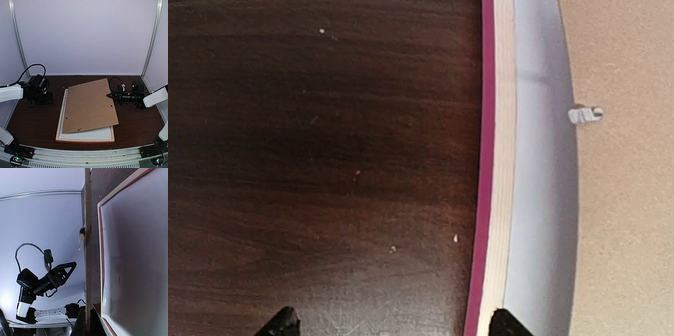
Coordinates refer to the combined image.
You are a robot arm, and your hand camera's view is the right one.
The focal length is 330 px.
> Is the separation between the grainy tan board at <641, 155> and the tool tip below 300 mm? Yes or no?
yes
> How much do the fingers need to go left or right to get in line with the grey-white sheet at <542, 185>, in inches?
To line the gripper up with the grey-white sheet at <542, 185>, it needs to move 4 in to the right.
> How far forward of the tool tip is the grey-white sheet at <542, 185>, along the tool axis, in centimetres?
To be level with the grey-white sheet at <542, 185>, the gripper must still advance 12 cm.
